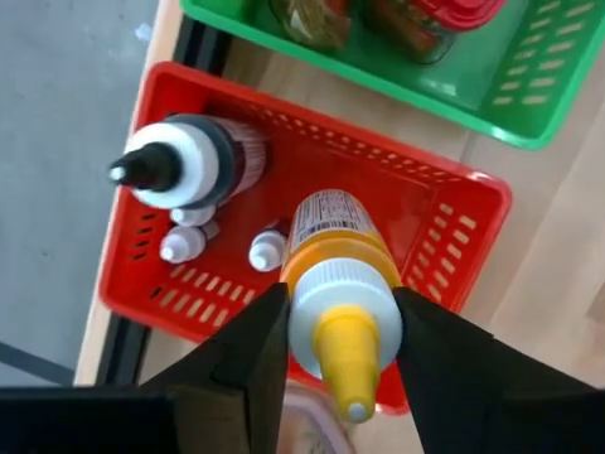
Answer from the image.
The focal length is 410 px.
> The dark jar @ <189, 160> and the red tray @ <451, 240>: which is further from the camera?
the red tray
> Can you tell how far the yellow-capped bottle @ <334, 278> is from the camera?
3.7 inches
> Depth check: is the point at <383, 356> in front of the point at <122, 281> from the camera's point of view? Reply YES or NO.
YES
> Find the real distance, not the image one, between the dark jar @ <189, 160> and the point at <122, 281>.
3.8 inches
